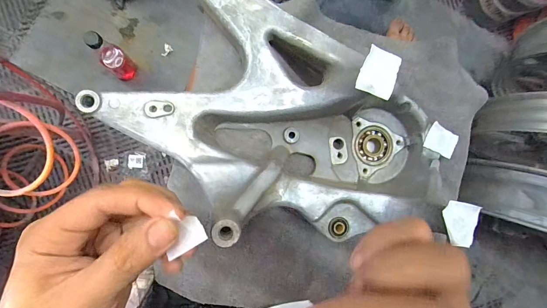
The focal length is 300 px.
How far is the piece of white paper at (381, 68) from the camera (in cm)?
24.1
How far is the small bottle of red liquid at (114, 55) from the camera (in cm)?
66.9
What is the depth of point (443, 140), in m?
0.341
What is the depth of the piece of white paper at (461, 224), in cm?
24.5
